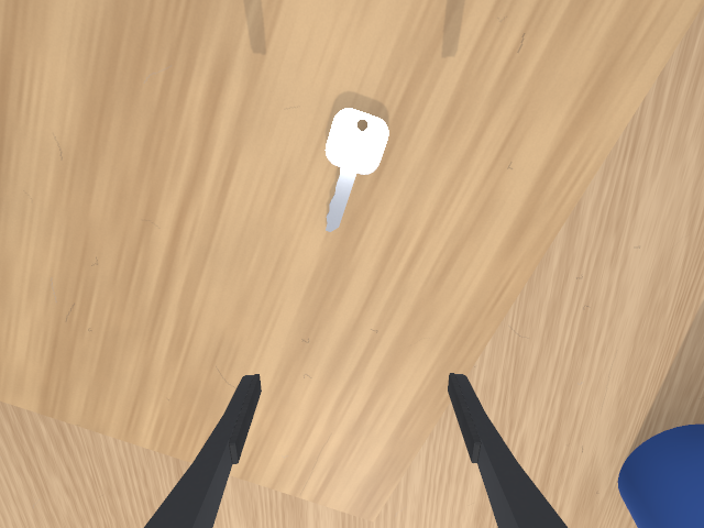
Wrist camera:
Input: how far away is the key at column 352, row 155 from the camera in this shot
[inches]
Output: The key at column 352, row 155 sits about 5.6in away.
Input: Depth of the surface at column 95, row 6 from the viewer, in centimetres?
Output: Somewhere near 13.1cm.
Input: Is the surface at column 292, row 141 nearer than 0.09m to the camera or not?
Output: No
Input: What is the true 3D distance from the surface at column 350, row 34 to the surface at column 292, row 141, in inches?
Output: Close to 1.6in.
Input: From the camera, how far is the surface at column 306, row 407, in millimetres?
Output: The surface at column 306, row 407 sits about 187mm away.
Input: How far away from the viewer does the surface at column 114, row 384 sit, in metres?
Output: It's about 0.184m away.
